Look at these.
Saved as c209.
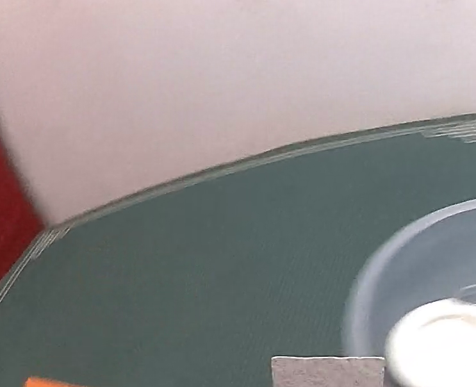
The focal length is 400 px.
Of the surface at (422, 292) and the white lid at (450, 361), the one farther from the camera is the surface at (422, 292).
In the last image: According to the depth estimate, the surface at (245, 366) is 23.4 cm from the camera.
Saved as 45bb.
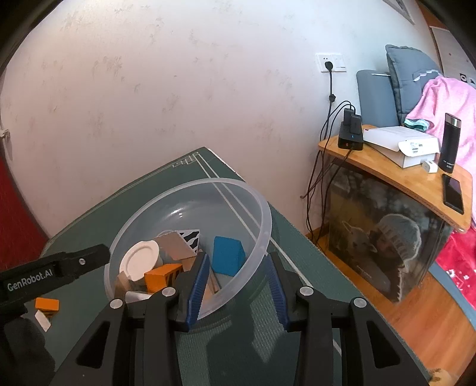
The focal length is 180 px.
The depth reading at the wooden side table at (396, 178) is 34.4 cm.
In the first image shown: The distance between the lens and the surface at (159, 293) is 34.5 cm.
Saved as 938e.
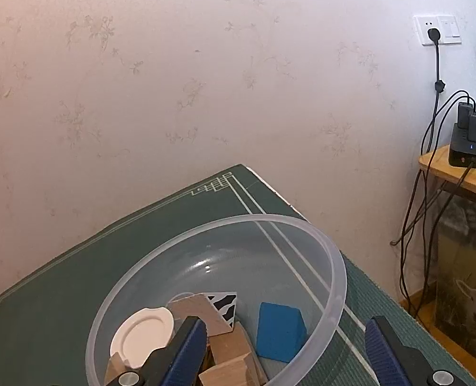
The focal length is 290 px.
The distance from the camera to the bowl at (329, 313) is 14.8 cm.
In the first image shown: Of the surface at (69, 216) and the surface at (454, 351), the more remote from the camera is the surface at (69, 216).
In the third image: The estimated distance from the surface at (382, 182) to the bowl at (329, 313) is 59.9 cm.
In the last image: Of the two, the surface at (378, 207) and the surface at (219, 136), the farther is the surface at (378, 207).
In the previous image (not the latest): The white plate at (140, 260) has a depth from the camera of 19.6 cm.
